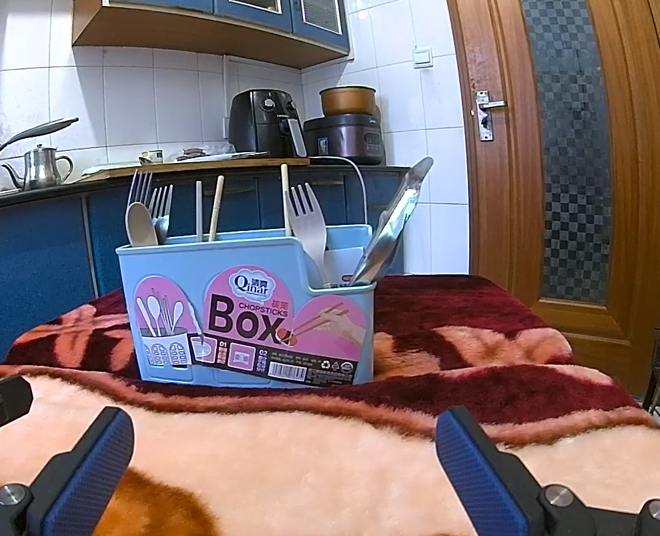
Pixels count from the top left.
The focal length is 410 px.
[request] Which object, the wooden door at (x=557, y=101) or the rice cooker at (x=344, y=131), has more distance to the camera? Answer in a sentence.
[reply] When the wooden door at (x=557, y=101) and the rice cooker at (x=344, y=131) are compared by camera distance, the farther is the rice cooker.
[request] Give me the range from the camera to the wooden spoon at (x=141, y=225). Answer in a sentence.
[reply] The wooden spoon at (x=141, y=225) lies at roughly 12.5 inches from the camera.
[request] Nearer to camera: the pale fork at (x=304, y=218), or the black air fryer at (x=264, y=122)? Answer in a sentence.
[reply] Checking the pale fork at (x=304, y=218) against the black air fryer at (x=264, y=122), the one with less depth is the pale fork.
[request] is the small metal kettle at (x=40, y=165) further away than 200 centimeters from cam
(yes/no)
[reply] No.
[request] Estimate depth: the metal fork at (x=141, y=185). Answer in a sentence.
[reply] The estimated depth of the metal fork at (x=141, y=185) from the camera is 12.7 inches.
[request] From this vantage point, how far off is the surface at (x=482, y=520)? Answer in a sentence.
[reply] From the lens, the surface at (x=482, y=520) is about 3.1 inches away.
